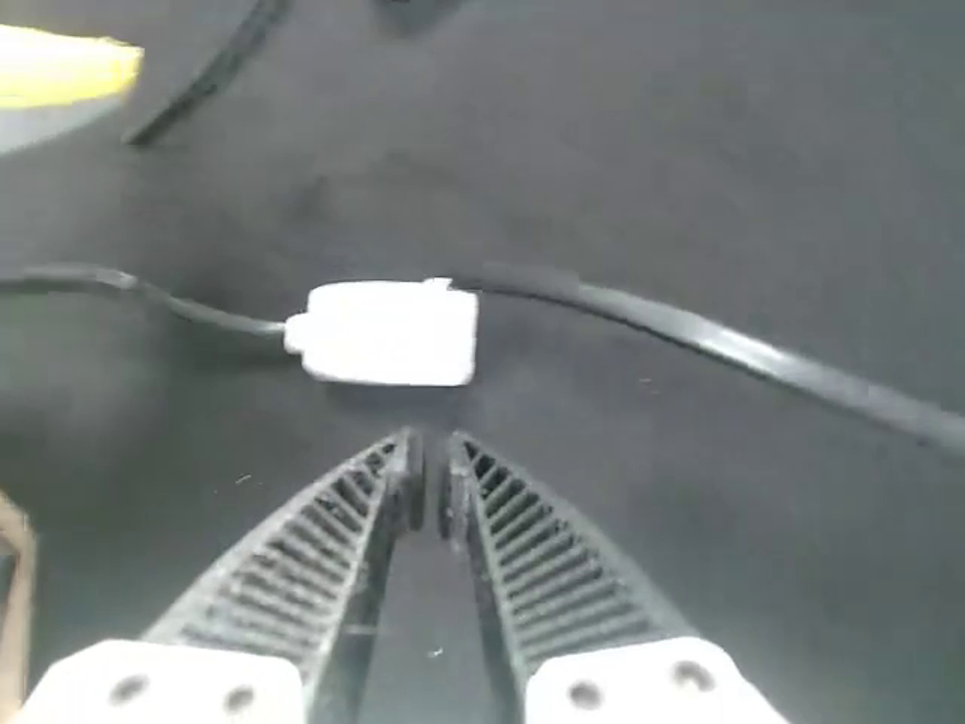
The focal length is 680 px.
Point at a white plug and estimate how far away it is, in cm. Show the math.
Pixel: (364, 332)
Edge pixels: (285, 332), (475, 332)
Size in the image = 475 - 285 = 190 px
True size ≈ 5.9 cm
Depth = focal length × true size / size in the image = 680 × 5.9 / 190 = 21.1 cm
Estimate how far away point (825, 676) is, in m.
0.20
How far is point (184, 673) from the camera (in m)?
0.07
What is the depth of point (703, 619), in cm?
20.3
